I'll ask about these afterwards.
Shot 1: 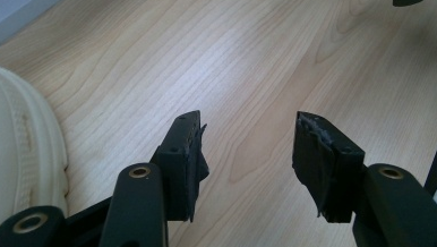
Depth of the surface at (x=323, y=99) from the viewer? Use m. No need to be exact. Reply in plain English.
The surface at (x=323, y=99) lies at roughly 0.20m from the camera.
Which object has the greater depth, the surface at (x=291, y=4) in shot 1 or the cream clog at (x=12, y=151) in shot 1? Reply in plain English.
Between the surface at (x=291, y=4) in shot 1 and the cream clog at (x=12, y=151) in shot 1, the greater distance from the camera belongs to the surface at (x=291, y=4) in shot 1.
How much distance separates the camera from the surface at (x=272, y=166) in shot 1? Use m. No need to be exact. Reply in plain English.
The depth of the surface at (x=272, y=166) in shot 1 is 0.17m.
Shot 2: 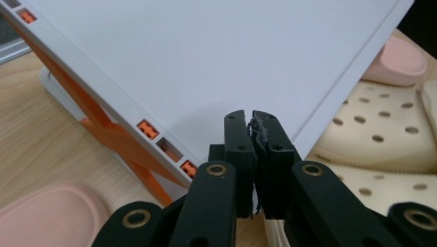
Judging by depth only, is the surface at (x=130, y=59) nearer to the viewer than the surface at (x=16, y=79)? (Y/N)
Y
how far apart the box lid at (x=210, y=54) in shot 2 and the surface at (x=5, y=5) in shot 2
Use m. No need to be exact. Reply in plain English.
The surface at (x=5, y=5) in shot 2 lies at a distance from the box lid at (x=210, y=54) in shot 2 of about 0.10m.
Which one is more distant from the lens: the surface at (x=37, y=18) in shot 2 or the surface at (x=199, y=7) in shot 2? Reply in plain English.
Looking at the surface at (x=37, y=18) in shot 2 and the surface at (x=199, y=7) in shot 2, the one further back is the surface at (x=199, y=7) in shot 2.
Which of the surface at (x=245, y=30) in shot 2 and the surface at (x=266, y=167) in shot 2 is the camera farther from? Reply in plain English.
Comparing how far the surface at (x=245, y=30) in shot 2 and the surface at (x=266, y=167) in shot 2 are from the camera, the farther is the surface at (x=245, y=30) in shot 2.
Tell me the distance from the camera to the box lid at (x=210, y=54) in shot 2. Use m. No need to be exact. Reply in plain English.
The range from the camera to the box lid at (x=210, y=54) in shot 2 is 0.14m.
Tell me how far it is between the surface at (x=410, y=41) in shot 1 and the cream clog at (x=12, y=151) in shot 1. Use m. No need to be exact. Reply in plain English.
Measured in 3D, the distance from the surface at (x=410, y=41) in shot 1 to the cream clog at (x=12, y=151) in shot 1 is 0.33m.
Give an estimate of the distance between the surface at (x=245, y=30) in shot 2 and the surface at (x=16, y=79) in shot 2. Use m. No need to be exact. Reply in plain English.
Taking depth into account, the surface at (x=245, y=30) in shot 2 and the surface at (x=16, y=79) in shot 2 are 0.29m apart.
